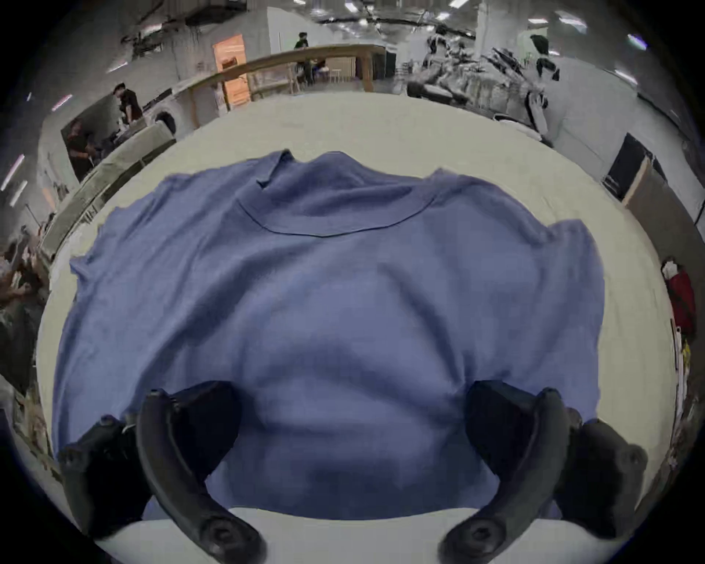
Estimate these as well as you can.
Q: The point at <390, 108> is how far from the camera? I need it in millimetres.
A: 369mm.
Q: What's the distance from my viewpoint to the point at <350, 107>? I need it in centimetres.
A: I'd say 36cm.
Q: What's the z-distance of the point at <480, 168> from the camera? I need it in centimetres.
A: Close to 20cm.
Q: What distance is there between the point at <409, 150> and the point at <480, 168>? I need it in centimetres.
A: Roughly 9cm.
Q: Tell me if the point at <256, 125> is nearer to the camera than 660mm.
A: Yes
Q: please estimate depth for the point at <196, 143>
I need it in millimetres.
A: 323mm.
